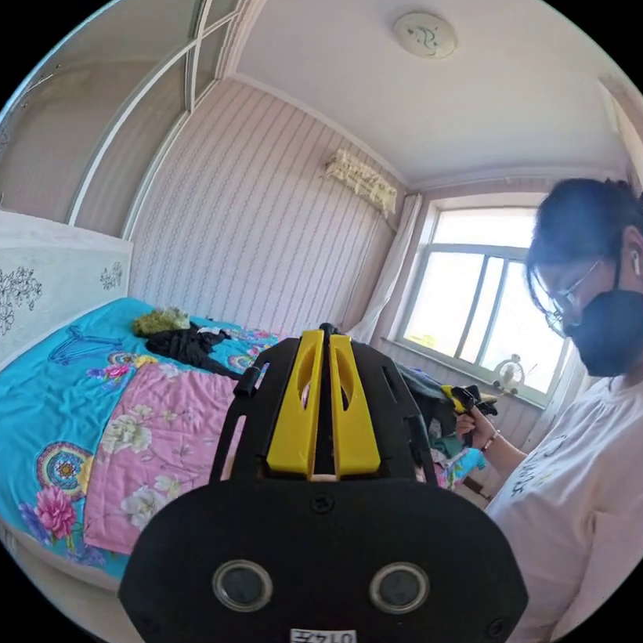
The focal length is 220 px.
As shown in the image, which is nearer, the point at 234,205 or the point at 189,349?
the point at 189,349

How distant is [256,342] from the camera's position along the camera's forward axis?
2151mm

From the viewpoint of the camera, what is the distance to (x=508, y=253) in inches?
81.68

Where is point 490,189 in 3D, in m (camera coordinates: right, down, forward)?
(2.261, -1.821, 2.127)

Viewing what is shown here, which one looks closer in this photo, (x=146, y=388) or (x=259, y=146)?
(x=146, y=388)

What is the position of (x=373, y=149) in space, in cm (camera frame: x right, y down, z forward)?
(77.3, -270.9, 278.9)

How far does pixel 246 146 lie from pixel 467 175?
3070mm

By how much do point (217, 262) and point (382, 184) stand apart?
8.125 ft

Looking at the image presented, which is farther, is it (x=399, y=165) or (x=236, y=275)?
(x=399, y=165)

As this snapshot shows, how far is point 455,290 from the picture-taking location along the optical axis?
264.0 cm

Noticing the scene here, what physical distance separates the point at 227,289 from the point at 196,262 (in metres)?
0.467

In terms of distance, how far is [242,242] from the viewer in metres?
2.375

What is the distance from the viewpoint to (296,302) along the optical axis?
287.9 cm

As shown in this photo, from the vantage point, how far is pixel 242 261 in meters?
2.431

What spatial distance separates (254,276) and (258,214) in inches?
28.71

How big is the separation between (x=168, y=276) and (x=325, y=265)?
195.5 cm

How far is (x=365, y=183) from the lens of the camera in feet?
8.767

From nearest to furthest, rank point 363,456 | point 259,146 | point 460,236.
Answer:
point 363,456 < point 259,146 < point 460,236

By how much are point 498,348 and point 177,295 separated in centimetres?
364.2

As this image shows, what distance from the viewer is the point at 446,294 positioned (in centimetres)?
273.2

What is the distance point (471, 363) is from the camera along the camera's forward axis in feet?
7.121

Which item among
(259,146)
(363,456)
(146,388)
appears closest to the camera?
(363,456)

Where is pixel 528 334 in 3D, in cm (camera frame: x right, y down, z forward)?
(218.8, 11.8, 169.3)
